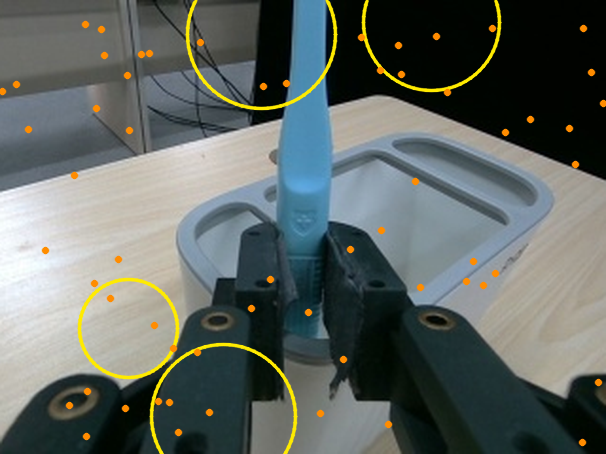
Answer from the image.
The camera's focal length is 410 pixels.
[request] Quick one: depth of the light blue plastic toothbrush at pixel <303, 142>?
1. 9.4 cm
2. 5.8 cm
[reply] 1.
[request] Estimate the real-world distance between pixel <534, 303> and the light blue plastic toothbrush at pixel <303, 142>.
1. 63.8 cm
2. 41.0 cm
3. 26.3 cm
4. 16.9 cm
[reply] 3.
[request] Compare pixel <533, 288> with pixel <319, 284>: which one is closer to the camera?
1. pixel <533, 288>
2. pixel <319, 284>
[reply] 2.
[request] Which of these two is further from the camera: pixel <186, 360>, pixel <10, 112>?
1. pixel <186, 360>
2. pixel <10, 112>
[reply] 2.
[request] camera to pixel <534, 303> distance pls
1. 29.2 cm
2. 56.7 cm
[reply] 1.
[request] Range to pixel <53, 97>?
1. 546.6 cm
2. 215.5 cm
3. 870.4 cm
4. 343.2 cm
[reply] 2.
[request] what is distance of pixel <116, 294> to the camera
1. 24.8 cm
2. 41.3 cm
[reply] 1.
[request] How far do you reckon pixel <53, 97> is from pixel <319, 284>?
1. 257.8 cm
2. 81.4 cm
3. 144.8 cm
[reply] 1.
